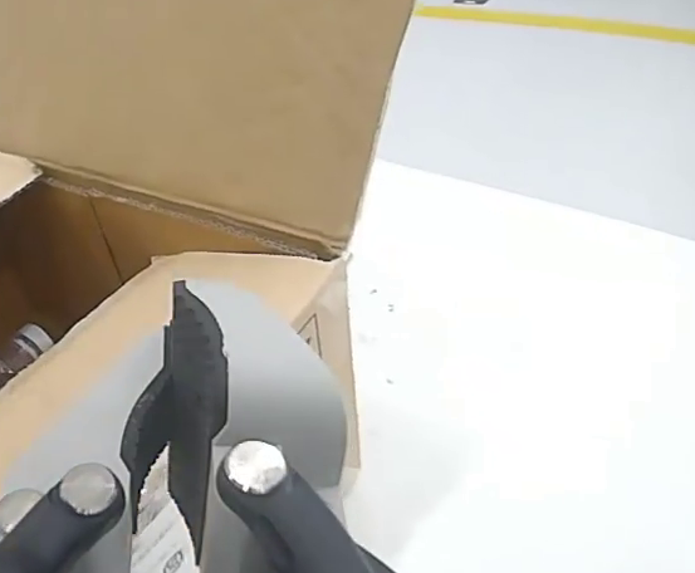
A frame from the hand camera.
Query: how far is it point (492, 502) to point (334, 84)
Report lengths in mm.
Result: about 230mm
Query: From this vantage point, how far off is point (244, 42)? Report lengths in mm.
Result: about 254mm
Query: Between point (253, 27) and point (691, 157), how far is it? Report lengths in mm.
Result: about 1599mm
